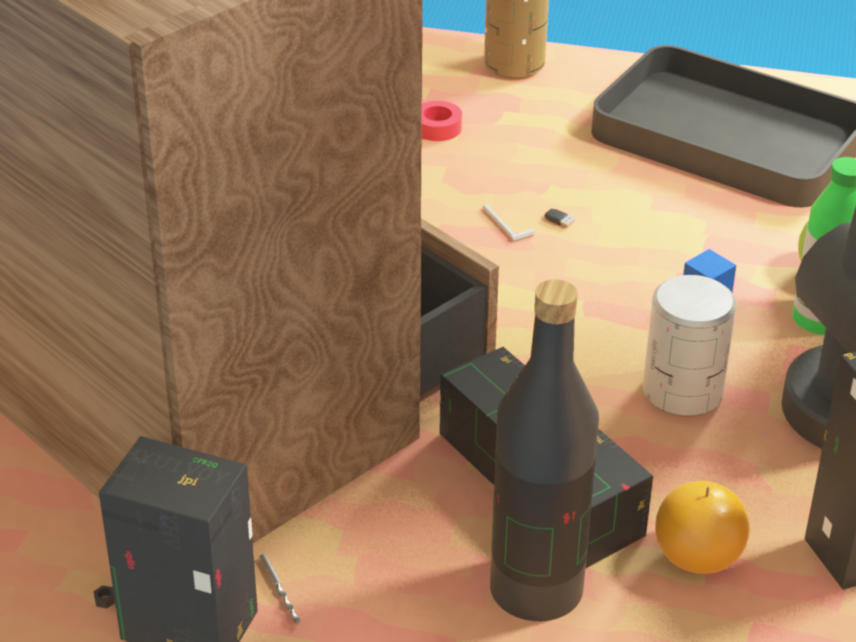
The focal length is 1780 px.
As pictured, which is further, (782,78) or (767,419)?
(782,78)

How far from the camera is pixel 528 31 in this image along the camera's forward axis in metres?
2.022

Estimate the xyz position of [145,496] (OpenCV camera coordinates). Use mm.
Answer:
(-205, 127, 1288)

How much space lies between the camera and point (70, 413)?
1480 mm

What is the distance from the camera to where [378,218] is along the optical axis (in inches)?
54.79

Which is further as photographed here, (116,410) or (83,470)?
(83,470)

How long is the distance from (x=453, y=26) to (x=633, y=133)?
187.1cm

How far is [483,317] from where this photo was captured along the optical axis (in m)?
1.610

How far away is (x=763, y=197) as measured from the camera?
1878 mm

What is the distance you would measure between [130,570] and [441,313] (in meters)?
0.380

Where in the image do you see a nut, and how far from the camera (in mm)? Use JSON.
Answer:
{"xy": [103, 593], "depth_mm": 1427}

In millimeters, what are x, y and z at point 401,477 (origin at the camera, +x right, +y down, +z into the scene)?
(-23, 136, 1539)

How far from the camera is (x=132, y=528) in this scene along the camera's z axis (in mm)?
1304

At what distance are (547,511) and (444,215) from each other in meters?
0.576

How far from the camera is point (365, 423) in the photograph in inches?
59.43

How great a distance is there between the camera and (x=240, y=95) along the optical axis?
1221 mm

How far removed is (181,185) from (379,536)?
1.311ft

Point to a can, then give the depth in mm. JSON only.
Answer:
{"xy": [688, 345], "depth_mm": 1549}

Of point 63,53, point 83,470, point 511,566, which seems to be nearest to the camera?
point 63,53
